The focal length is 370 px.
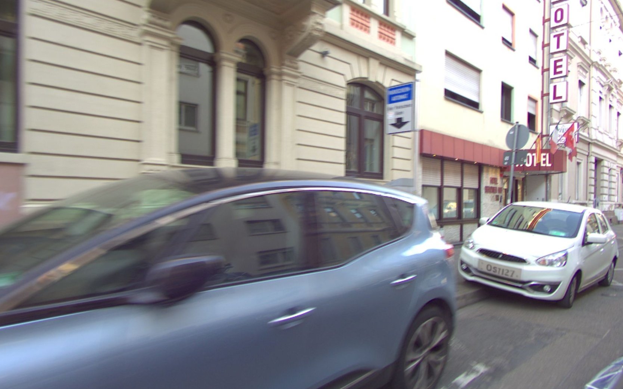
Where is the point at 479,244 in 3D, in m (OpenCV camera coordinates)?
(2.71, 0.78, 6.07)

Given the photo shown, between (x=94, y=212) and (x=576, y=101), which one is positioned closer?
(x=94, y=212)

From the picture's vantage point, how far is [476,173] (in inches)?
474

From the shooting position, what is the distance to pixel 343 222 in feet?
8.21

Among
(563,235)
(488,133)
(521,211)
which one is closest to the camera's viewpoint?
(563,235)

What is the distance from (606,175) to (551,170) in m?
12.4

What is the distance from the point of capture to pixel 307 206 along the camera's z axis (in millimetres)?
2097

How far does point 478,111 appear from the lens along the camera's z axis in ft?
39.1

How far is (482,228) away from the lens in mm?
6426

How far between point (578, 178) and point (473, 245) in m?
16.9

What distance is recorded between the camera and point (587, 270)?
5735 mm

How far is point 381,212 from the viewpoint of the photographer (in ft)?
9.14

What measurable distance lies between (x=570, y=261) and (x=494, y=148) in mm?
7312

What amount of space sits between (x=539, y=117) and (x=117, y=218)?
17978 mm

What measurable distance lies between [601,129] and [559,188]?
7211mm

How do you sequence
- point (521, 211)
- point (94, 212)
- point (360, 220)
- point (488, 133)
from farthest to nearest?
point (488, 133) → point (521, 211) → point (360, 220) → point (94, 212)

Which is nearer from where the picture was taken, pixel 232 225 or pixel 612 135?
pixel 232 225

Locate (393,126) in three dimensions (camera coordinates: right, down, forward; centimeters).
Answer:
(128, -102, 589)

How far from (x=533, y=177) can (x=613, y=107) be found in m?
12.6

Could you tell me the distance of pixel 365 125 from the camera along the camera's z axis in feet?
28.2

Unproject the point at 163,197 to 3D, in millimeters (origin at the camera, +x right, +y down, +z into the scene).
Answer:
(-717, 13, 1773)

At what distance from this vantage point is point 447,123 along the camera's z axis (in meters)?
10.6

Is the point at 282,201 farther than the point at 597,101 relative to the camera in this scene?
No
